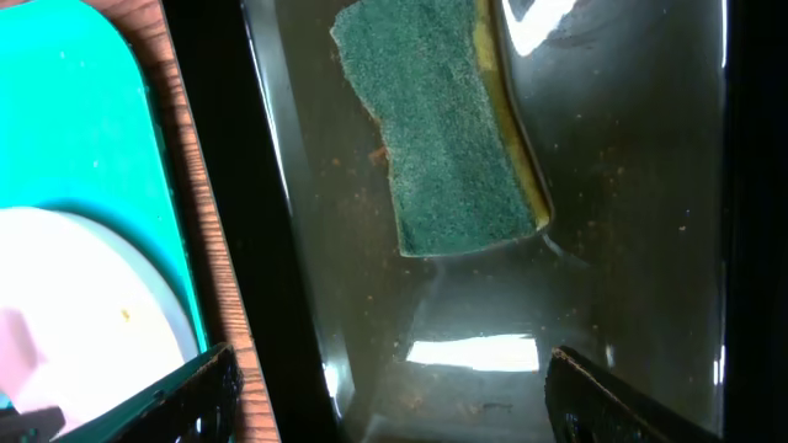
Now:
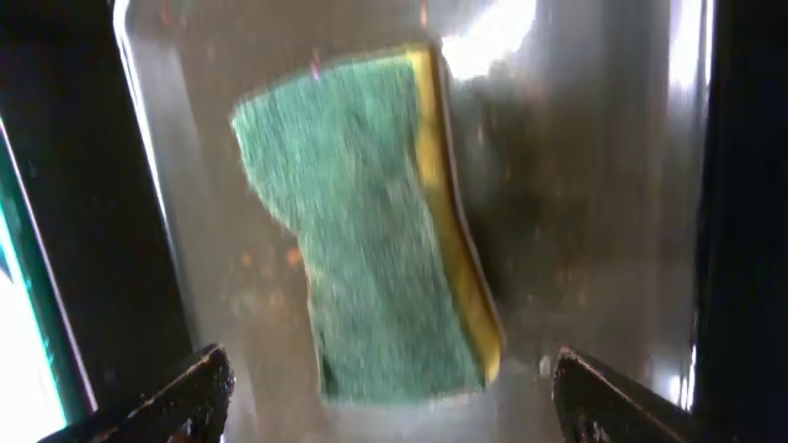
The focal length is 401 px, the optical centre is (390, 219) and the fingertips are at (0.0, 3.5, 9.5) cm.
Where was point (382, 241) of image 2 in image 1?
[448, 113]
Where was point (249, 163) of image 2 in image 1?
[345, 57]
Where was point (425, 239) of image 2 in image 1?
[482, 112]
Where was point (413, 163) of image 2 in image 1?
[471, 45]
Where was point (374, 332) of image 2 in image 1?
[444, 188]
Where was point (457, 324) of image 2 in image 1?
[511, 179]
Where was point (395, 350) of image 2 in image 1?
[461, 202]
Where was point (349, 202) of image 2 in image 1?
[422, 80]
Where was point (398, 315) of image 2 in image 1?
[463, 172]
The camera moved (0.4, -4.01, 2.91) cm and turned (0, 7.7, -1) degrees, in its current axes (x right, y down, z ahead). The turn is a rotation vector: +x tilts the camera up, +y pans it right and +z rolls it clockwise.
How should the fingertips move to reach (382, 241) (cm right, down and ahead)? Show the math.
Match in image 1: (448, 113)
Lens distortion: small
With the camera's turn undone = (448, 113) rotated by (0, -7.7, 1) degrees = (396, 115)
Shift in y = 115 − 241 = -126 px
Pixels from centre = 115 − 219 = -104 px
Depth = (focal length × move down − pixels from centre × move ahead) / shift = (401 × (-4.01) − (-104) × 2.91) / (-126) = (-1608.01 − (-302.64)) / (-126) = -1305.37 / (-126) = 10.4 cm
Right of the camera = (x − centre x) × depth / focal length = (382 − 390) × 10.4 / 401 = -0.2 cm
Down from the camera = (y − centre y) × depth / focal length = (241 − 219) × 10.4 / 401 = 0.6 cm
From the fingertips = (right, down, depth) − fingertips = (-0.2, 0.6, 10.4) − (0.0, 3.5, 9.5) = (-0.2, -2.9, 0.9) cm
Would closing now pinch that exact spot? no
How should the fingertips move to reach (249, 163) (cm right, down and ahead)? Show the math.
Match in image 1: (345, 57)
Lens distortion: small
With the camera's turn undone = (345, 57) rotated by (0, -7.7, 1) degrees = (292, 52)
Shift in y = 52 − 163 = -111 px
Pixels from centre = 52 − 219 = -167 px
Depth = (focal length × move down − pixels from centre × move ahead) / shift = (401 × (-4.01) − (-167) × 2.91) / (-111) = (-1608.01 − (-485.97)) / (-111) = -1122.04 / (-111) = 10.1 cm
Right of the camera = (x − centre x) × depth / focal length = (249 − 390) × 10.1 / 401 = -3.6 cm
Down from the camera = (y − centre y) × depth / focal length = (163 − 219) × 10.1 / 401 = -1.4 cm
From the fingertips = (right, down, depth) − fingertips = (-3.6, -1.4, 10.1) − (0.0, 3.5, 9.5) = (-3.6, -4.9, 0.6) cm
Would closing now pinch that exact spot? no
